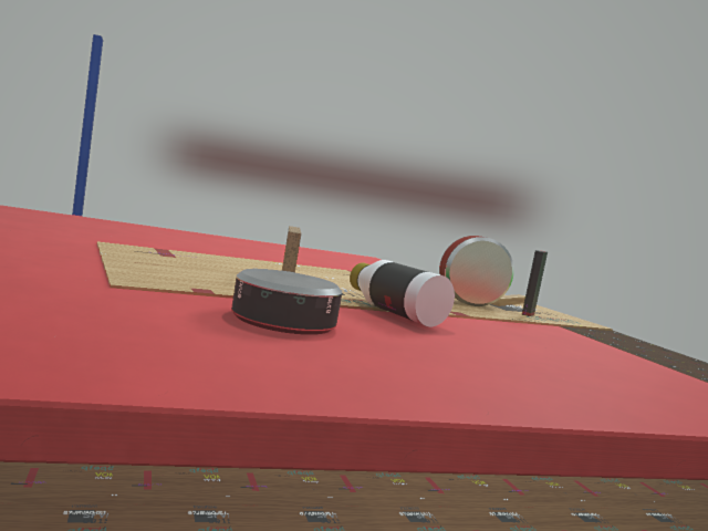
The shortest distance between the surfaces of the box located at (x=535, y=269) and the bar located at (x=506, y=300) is 1.5 inches.
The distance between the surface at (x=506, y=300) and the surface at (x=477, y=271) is 3.6 inches.
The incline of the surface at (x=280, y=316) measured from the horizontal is 90°.
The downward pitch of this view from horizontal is 6°.
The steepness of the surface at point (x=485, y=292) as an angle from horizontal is 90°.
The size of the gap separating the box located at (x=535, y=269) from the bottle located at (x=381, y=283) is 7.6 inches.
